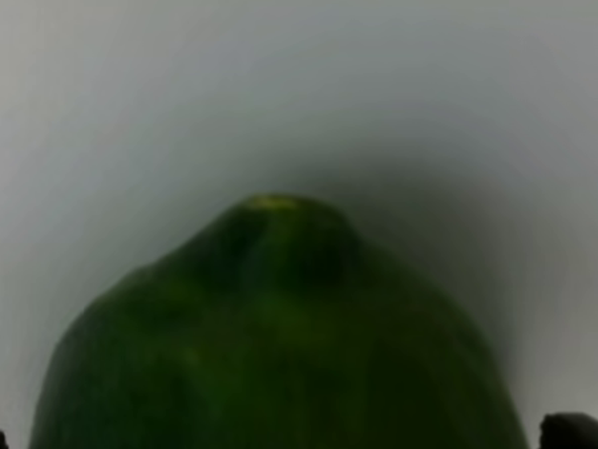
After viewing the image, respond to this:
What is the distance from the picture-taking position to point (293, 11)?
126 millimetres

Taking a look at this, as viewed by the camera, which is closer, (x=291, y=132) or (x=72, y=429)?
(x=72, y=429)

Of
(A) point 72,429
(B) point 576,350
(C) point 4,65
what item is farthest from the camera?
(B) point 576,350

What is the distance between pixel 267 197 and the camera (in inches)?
5.05

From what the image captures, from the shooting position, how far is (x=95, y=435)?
9.1 centimetres

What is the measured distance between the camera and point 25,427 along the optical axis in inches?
5.47

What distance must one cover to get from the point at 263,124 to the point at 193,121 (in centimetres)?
1.1

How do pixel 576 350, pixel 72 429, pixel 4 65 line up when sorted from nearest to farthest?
pixel 72 429
pixel 4 65
pixel 576 350

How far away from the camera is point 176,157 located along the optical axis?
0.129 m

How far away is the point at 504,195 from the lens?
0.445ft

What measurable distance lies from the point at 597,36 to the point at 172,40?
6.6 centimetres

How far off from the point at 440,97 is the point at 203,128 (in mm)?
38

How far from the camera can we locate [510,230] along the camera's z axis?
0.137 m

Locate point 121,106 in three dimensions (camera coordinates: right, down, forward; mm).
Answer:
(-28, -19, 127)

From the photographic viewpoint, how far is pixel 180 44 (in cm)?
12.5

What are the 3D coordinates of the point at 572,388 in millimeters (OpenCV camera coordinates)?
(48, 29, 145)

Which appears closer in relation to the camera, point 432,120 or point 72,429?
point 72,429

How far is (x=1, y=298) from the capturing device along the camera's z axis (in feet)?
0.435

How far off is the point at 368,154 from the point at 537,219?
1.20 inches

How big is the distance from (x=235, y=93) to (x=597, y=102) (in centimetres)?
5.8

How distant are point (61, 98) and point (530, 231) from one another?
7.9 centimetres

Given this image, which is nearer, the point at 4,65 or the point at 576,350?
the point at 4,65

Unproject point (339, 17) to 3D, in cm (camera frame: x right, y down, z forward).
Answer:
(0.6, -3.2, 12.7)
